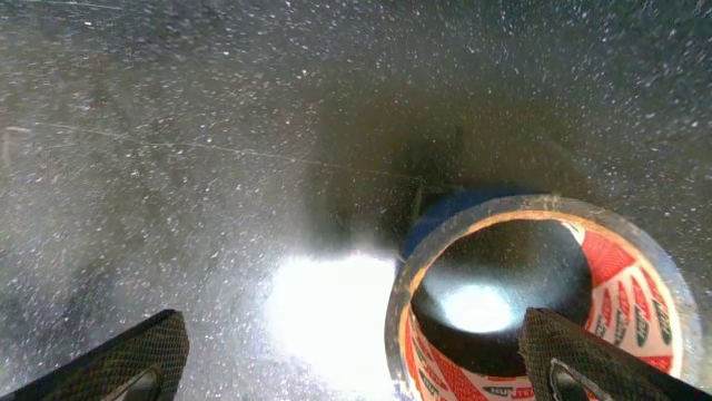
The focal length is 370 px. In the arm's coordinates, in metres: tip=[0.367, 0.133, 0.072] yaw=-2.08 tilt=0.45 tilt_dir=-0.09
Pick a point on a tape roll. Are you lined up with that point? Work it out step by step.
Tape roll: pixel (643, 318)
Going straight down, the gripper lands at: (384, 259)
Gap right in the image: about 0.084 m
Gap up in the image: about -0.003 m
Image right, in the arm's axes = (cos(yaw), sin(yaw)) = (cos(-2.08), sin(-2.08)) = (-0.487, -0.873)
Image up, in the arm's axes = (-sin(yaw), cos(yaw)) = (0.873, -0.487)
Move = gap right * image right + gap up * image up = 0.084 * (-0.487, -0.873) + (-0.003) * (0.873, -0.487) = (-0.044, -0.072) m
Target = tip + move = (0.367, 0.133) + (-0.044, -0.072) = (0.323, 0.061) m
Distance to move = sqrt((-0.044)^2 + (-0.072)^2) = 0.084 m
Lined up (within 0.02 m)? 0.084 >= 0.02, so no
